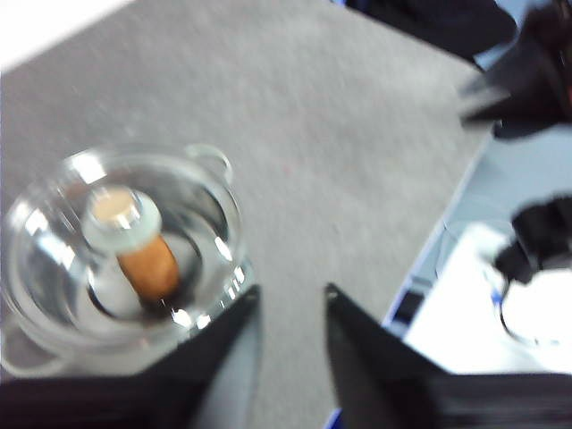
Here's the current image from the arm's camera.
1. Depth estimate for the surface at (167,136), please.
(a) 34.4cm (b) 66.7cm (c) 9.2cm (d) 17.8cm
b
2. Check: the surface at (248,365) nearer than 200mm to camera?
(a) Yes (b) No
a
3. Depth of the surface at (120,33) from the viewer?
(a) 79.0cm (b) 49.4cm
a
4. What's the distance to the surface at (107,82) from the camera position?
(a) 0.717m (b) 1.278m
a
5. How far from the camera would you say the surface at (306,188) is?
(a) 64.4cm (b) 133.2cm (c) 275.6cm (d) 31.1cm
a
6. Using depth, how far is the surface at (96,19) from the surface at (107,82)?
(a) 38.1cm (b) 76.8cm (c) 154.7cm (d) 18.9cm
d
